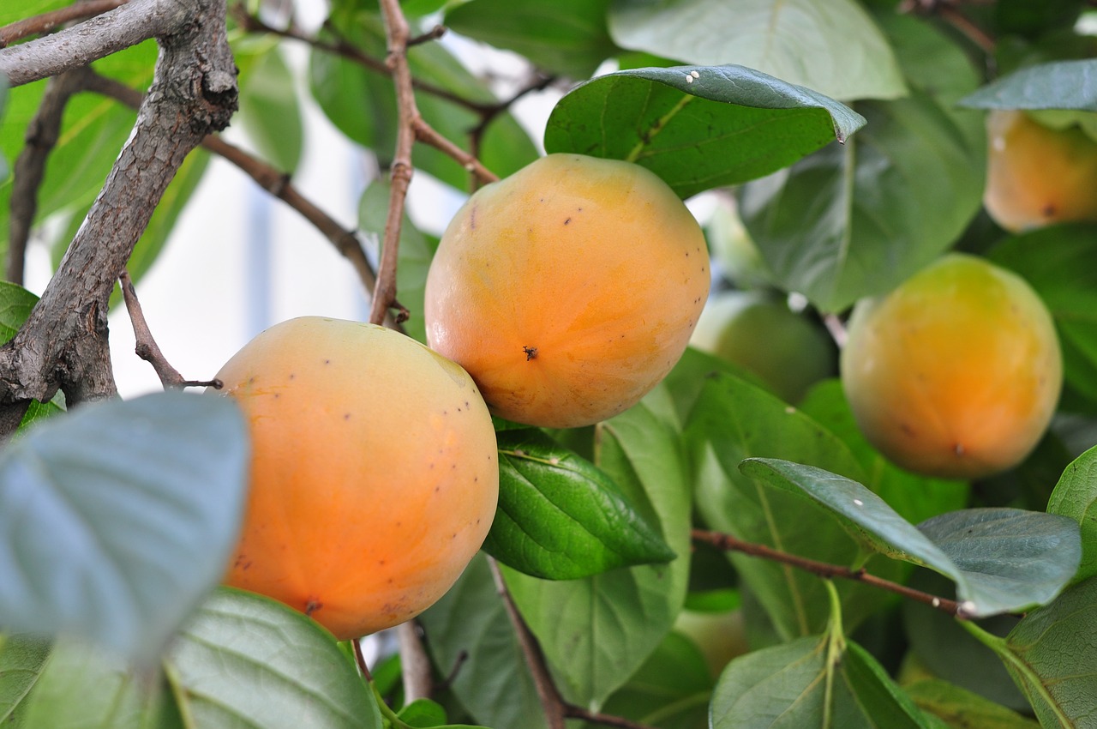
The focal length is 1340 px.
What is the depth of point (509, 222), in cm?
37.0
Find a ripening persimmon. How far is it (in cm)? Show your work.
Pixel: (357, 472)
Edges: (336, 321), (382, 628)
Apparent size = sqrt((382 - 336)^2 + (628 - 321)^2) = 310 px
Physical size ≈ 7.6 cm
Distance from the camera = focal length * physical size / apparent size = 1340 * 7.6 / 310 = 32.9 cm
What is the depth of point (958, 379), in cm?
51.7
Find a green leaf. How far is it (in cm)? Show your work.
Pixel: (950, 540)
Edges: (740, 467), (1069, 580)
Apparent size = sqrt((1069 - 740)^2 + (580 - 467)^2) = 348 px
Physical size ≈ 9.2 cm
Distance from the camera = focal length * physical size / apparent size = 1340 * 9.2 / 348 = 35.4 cm
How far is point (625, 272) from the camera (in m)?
0.364
